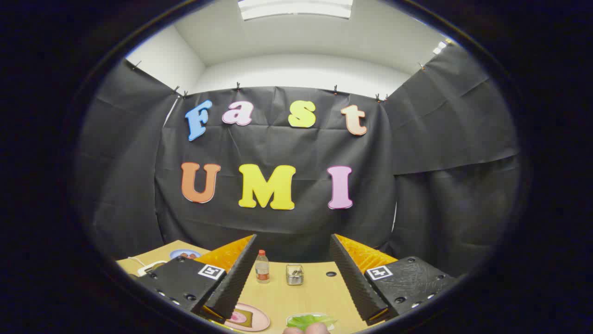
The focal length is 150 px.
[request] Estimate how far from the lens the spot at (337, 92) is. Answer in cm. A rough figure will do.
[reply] 109 centimeters
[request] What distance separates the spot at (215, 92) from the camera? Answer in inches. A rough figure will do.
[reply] 39 inches
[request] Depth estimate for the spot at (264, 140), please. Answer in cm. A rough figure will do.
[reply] 98 centimeters
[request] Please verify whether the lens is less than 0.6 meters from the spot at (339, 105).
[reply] no
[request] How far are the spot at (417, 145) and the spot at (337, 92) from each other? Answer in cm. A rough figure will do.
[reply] 81 centimeters
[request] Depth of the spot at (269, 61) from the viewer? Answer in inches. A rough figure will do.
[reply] 47 inches
